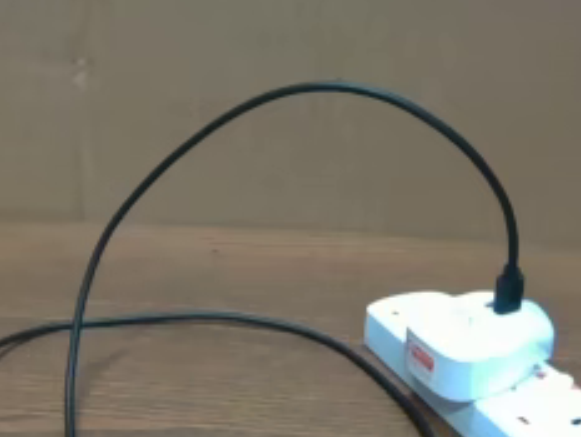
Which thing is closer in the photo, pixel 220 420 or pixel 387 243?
pixel 220 420

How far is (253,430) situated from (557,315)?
234 mm

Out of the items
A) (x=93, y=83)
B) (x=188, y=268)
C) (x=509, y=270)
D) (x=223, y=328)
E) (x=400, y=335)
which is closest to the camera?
(x=509, y=270)

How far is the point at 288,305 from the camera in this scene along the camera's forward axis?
52.4 cm

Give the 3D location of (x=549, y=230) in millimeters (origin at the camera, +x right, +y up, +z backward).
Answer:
(196, -11, -637)

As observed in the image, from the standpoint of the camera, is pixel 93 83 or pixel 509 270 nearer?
pixel 509 270

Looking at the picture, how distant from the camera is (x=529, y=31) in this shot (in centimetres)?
58.6

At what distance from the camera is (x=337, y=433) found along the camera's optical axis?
405mm

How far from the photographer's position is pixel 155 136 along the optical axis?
0.618 m

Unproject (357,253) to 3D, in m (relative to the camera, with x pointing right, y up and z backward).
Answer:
(0.048, -0.026, -0.603)

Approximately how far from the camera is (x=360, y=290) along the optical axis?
21.57 inches

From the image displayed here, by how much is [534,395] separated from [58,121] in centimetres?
40.0

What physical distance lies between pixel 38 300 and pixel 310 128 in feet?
0.776

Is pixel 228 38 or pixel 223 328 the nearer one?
pixel 223 328

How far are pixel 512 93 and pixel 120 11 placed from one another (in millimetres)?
288

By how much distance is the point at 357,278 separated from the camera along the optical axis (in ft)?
1.849

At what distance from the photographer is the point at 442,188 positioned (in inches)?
24.72

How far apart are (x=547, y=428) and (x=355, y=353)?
0.407 ft

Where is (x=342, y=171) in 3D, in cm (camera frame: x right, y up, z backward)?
(3.8, 3.5, -62.5)

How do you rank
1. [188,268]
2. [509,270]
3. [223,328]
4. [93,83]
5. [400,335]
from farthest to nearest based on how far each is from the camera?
[93,83]
[188,268]
[223,328]
[400,335]
[509,270]

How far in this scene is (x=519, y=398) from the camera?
399mm

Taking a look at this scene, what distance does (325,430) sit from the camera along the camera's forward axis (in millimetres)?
407

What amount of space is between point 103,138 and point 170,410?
27.3 centimetres
